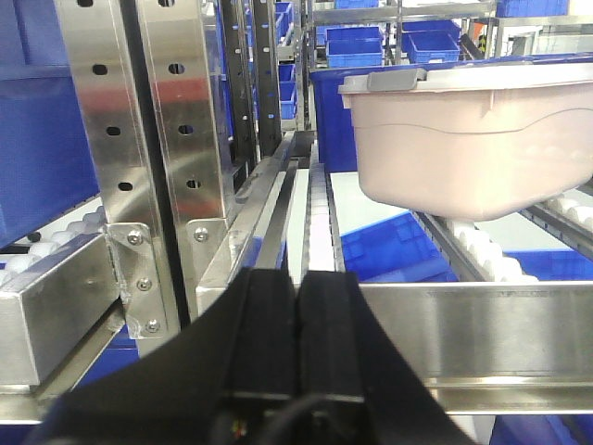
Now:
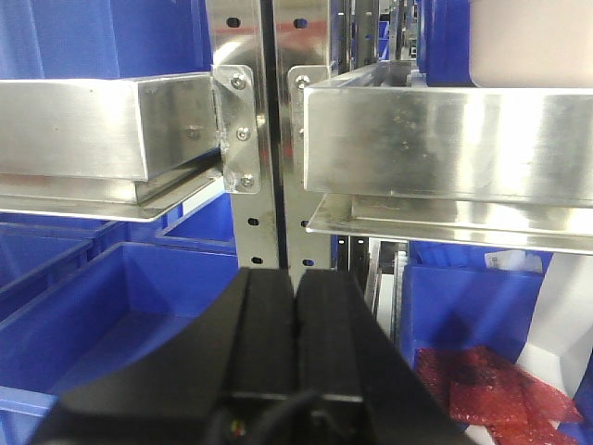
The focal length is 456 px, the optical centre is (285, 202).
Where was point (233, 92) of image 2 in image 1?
[131, 247]
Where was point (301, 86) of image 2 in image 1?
[200, 238]
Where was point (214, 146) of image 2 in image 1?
[114, 298]
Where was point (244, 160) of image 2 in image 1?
[147, 308]
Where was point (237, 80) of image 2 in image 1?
[134, 237]
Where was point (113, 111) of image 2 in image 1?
out of view
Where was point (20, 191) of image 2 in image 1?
out of view
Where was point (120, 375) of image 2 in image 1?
on the gripper
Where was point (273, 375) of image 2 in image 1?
on the gripper
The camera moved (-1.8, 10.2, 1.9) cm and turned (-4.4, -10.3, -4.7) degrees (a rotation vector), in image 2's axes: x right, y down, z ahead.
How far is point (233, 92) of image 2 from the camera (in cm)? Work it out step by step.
In image 1: (131, 247)
Lens distortion: small
With the camera's turn undone = (131, 247) rotated by (4.4, 10.3, 4.7) degrees = (217, 202)
Shift in y = 202 - 92 = 110 px
Pixels from centre = 202 - 202 = 0 px
Depth = (focal length · move down - pixels from centre · move ahead) / shift = (456 · 10.2 - 0 · 1.9) / 110 = (4651.2 - 0) / 110 = 4651.2 / 110 = 42.3 cm
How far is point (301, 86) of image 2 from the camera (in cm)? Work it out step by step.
In image 1: (200, 238)
Lens distortion: small
With the camera's turn undone = (200, 238) rotated by (4.4, 10.3, 4.7) degrees = (282, 199)
Shift in y = 199 - 86 = 113 px
Pixels from centre = 199 - 202 = -3 px
Depth = (focal length · move down - pixels from centre · move ahead) / shift = (456 · 10.2 - (-3) · 1.9) / 113 = (4651.2 - (-5.7)) / 113 = 4656.9 / 113 = 41.2 cm
